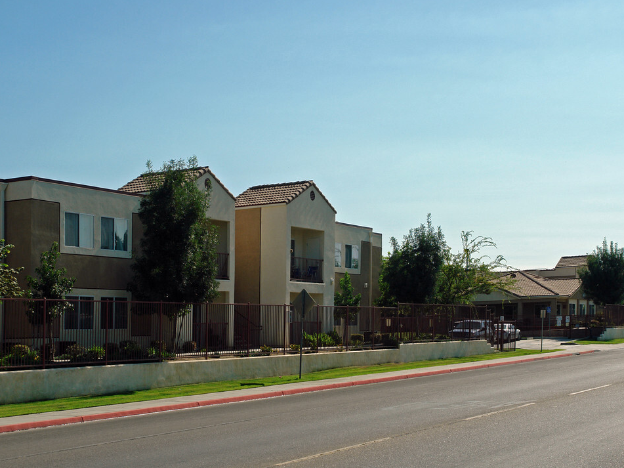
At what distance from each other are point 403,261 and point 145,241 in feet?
62.0

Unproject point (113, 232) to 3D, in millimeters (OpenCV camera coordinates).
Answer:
(-7923, -47, 29156)

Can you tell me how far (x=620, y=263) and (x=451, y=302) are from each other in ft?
59.8

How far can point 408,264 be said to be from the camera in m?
42.1

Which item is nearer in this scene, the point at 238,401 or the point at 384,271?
the point at 238,401

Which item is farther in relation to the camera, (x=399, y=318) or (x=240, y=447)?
(x=399, y=318)

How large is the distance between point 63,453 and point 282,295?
81.7ft

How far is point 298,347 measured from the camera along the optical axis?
27.6 meters

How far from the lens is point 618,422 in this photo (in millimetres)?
12936

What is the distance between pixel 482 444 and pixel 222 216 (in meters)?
24.2

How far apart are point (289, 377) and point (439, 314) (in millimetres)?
12241

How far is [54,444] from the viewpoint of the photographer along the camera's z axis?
12128 mm

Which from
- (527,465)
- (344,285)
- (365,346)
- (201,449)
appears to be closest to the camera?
(527,465)

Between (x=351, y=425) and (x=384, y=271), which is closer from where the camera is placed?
(x=351, y=425)

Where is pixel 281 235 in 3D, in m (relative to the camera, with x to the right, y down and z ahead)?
(-1.50, 0.07, 36.11)

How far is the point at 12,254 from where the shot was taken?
26.5 m

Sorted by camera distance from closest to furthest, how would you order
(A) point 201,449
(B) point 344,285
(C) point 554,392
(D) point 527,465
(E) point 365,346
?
(D) point 527,465 → (A) point 201,449 → (C) point 554,392 → (E) point 365,346 → (B) point 344,285

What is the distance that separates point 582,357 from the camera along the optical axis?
35.3 m

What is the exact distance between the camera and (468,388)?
65.9 ft

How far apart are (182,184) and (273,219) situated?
9028 millimetres

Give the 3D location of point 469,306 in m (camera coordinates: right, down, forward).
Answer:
(8.17, 3.78, 37.28)

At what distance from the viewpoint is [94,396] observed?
1959cm

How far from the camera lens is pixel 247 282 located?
121 feet
